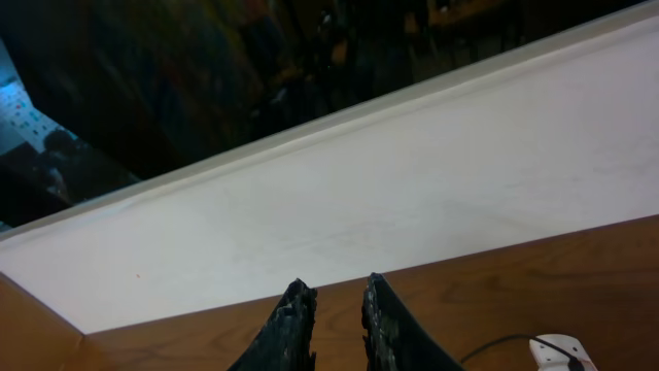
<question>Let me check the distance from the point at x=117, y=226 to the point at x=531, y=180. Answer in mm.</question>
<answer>849 mm</answer>
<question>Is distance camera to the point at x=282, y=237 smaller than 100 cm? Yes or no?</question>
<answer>Yes</answer>
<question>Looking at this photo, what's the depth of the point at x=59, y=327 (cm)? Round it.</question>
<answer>91 cm</answer>
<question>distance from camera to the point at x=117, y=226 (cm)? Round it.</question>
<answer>73 cm</answer>
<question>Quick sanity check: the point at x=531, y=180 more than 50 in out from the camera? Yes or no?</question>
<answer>No</answer>
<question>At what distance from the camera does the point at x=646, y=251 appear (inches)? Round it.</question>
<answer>23 in</answer>
